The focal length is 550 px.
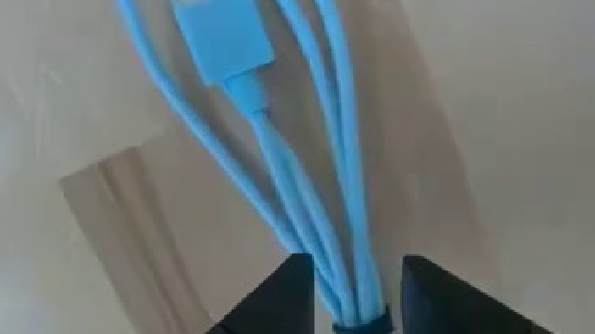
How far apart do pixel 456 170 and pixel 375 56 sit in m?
0.029

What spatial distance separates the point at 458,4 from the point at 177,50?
0.189ft

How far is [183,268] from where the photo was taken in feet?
0.427

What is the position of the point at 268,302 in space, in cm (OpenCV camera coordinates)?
(-0.4, 2.0, 8.1)

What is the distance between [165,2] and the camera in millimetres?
115

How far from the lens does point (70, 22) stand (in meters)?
0.119

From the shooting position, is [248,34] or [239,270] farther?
[239,270]

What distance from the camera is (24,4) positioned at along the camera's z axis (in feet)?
0.394

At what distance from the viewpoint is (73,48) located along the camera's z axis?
0.121 m

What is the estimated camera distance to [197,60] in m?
0.106

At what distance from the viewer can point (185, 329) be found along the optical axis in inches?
5.30

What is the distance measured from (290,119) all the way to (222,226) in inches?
1.18

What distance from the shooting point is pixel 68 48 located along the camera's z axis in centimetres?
12.1

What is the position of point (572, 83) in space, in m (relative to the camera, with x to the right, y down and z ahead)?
(0.053, -0.016, 0.106)

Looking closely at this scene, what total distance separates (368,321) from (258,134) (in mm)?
46

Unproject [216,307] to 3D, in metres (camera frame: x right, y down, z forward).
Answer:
(-0.020, 0.034, 0.132)

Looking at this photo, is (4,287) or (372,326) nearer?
(372,326)

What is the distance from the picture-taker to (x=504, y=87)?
0.355ft

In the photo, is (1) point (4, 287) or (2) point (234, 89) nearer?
(2) point (234, 89)

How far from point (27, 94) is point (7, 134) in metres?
0.012

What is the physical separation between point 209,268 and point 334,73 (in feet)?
0.178
